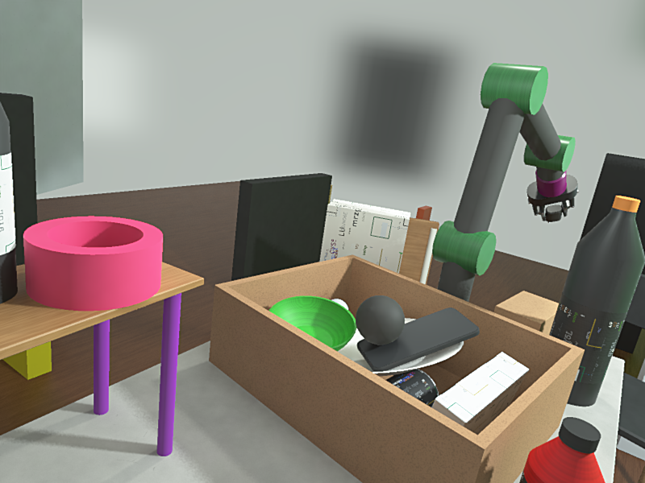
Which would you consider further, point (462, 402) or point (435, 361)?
point (435, 361)

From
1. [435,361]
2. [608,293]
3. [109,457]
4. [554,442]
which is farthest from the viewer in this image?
[608,293]

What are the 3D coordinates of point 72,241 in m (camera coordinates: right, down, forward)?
(-0.230, 0.000, 0.440)

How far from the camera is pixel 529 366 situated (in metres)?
0.664

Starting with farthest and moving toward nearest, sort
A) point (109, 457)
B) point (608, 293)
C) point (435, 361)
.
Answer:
point (608, 293)
point (435, 361)
point (109, 457)

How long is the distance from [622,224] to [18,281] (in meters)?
0.723

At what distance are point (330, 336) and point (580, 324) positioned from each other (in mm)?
361

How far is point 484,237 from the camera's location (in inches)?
30.15

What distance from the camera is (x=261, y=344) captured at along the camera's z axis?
603mm

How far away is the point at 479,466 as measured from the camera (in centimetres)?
41.3

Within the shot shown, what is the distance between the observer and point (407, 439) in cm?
46.3

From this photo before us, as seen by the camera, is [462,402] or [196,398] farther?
[196,398]

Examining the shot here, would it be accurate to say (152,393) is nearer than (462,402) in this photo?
No

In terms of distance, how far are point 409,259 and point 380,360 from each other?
161.8 centimetres

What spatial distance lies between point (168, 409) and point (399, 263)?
519 millimetres

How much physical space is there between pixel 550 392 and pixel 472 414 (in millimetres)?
107

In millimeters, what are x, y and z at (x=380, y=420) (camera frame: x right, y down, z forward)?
(58, 182, 484)

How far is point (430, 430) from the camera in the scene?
0.443 m

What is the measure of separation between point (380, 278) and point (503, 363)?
263mm

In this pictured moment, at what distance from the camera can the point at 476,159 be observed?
30.78 inches

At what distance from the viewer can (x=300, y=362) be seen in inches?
21.92

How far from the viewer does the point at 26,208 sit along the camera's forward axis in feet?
8.059

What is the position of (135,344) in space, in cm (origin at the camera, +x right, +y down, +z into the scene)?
(-94.5, 51.8, 240.5)
